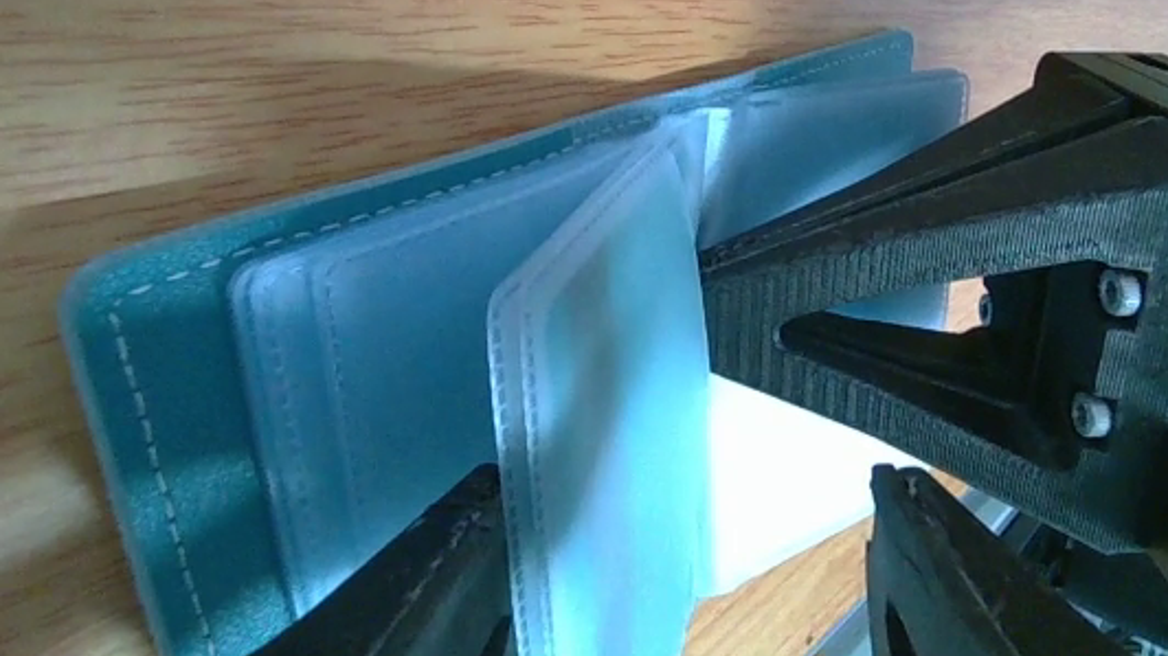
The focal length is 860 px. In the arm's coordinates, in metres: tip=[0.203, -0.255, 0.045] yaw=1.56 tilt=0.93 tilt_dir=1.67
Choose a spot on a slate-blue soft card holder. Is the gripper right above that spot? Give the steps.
Slate-blue soft card holder: pixel (154, 345)
Where the gripper would land: (622, 471)
Error right in the image ~ -0.037 m
Error up in the image ~ 0.027 m
Image right, in the arm's axes = (cos(yaw), sin(yaw)) = (cos(1.56), sin(1.56)) = (0.011, 1.000)
Image up, in the arm's axes = (-sin(yaw), cos(yaw)) = (-1.000, 0.011)
Move = error right * image right + error up * image up = -0.037 * (0.011, 1.000) + 0.027 * (-1.000, 0.011) = (-0.027, -0.037) m
New position = tip + move = (0.203, -0.255) + (-0.027, -0.037) = (0.176, -0.292) m
Length of the move = sqrt((-0.027)**2 + (-0.037)**2) = 0.046 m
Lined up (within 0.02 m)? 0.046 >= 0.02, so no
